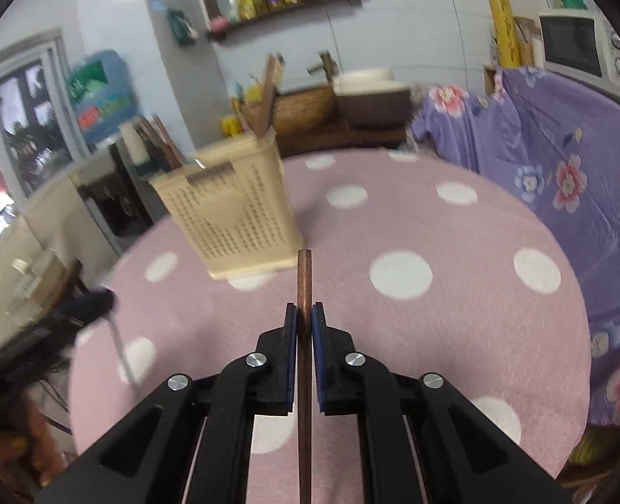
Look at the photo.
which one closer to camera, the brown chopstick located at (304, 281) or the point at (199, 282)?
A) the brown chopstick located at (304, 281) B) the point at (199, 282)
-> A
I'm trying to figure out how much farther back the point at (471, 84) is than the point at (387, 439). Any idea?
A) 164.2 centimetres B) 75.5 centimetres C) 34.8 centimetres
-> B
At what distance from the camera does the point at (439, 358) appear?
A) 25.5 centimetres B) 18.0 centimetres
-> B
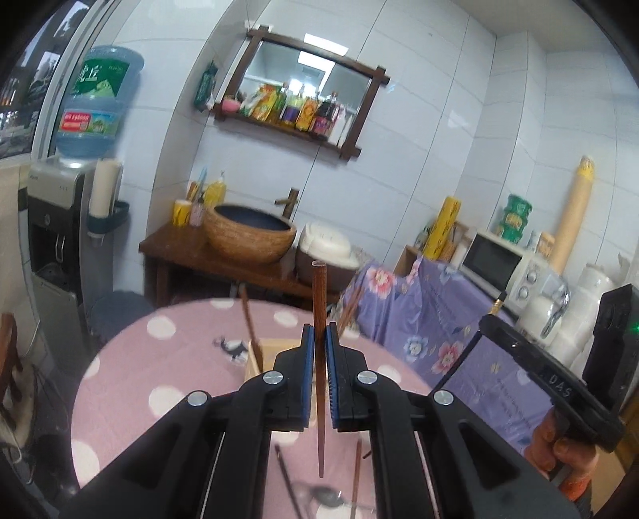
which one closer to camera, the woven basin located at (250, 236) or the brown wooden chopstick located at (319, 295)?
A) the brown wooden chopstick B) the woven basin
-> A
At what distance from the camera does the microwave located at (503, 267) appear?
A) 83.4 centimetres B) 38.2 centimetres C) 123.1 centimetres D) 56.5 centimetres
-> A
